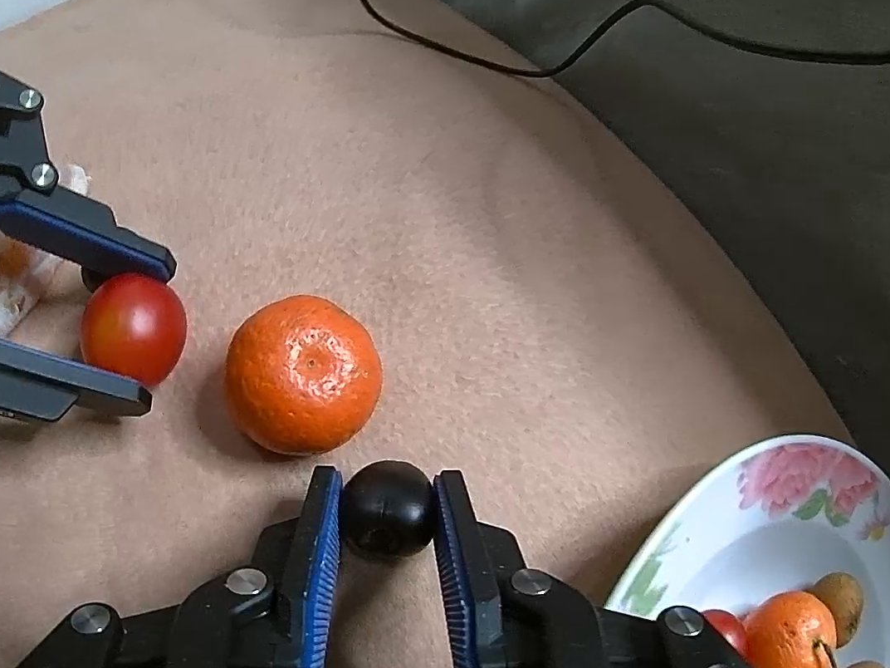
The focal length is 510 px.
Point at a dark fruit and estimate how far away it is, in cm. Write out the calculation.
Location: (386, 510)
Edges: (388, 460), (388, 561)
Size in the image = 561 - 460 = 101 px
Actual size: about 2.4 cm
Depth = focal length * actual size / size in the image = 510 * 2.4 / 101 = 12.1 cm
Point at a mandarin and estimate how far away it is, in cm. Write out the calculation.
Location: (303, 375)
Edges: (229, 413), (373, 340)
Size in the image = sqrt((373 - 229)^2 + (413 - 340)^2) = 161 px
Actual size: about 4.0 cm
Depth = focal length * actual size / size in the image = 510 * 4.0 / 161 = 12.7 cm
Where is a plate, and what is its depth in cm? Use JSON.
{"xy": [784, 488], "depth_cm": 11.7}
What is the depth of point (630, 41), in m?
0.18
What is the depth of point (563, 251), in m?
0.18
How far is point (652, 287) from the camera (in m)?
0.17
